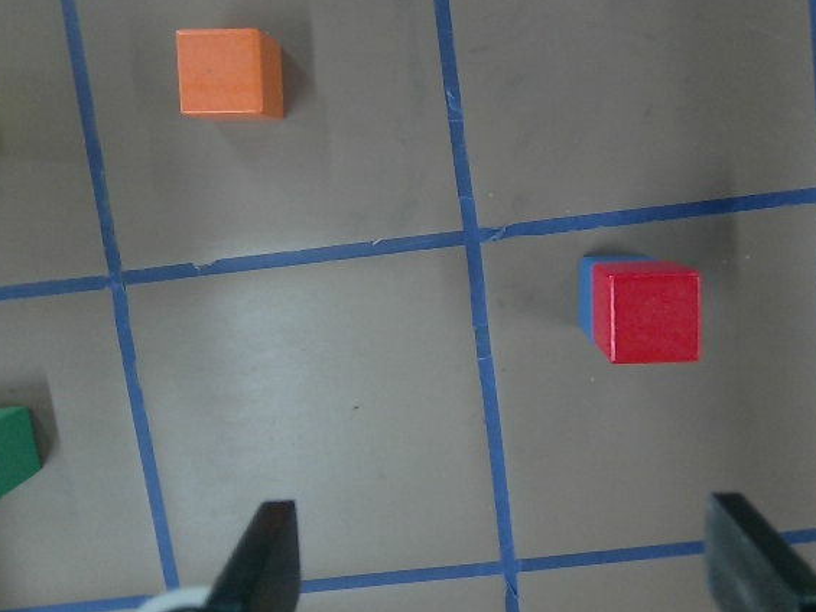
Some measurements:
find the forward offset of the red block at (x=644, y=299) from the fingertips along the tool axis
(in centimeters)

19.7 cm forward.

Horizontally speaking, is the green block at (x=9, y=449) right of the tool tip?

No

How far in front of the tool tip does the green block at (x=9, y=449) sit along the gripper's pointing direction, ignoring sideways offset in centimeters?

I'd say 28.0 cm.

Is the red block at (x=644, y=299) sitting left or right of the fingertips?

Right.

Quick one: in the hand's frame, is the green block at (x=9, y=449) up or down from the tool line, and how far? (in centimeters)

It's 9.5 cm down in the gripper's frame.

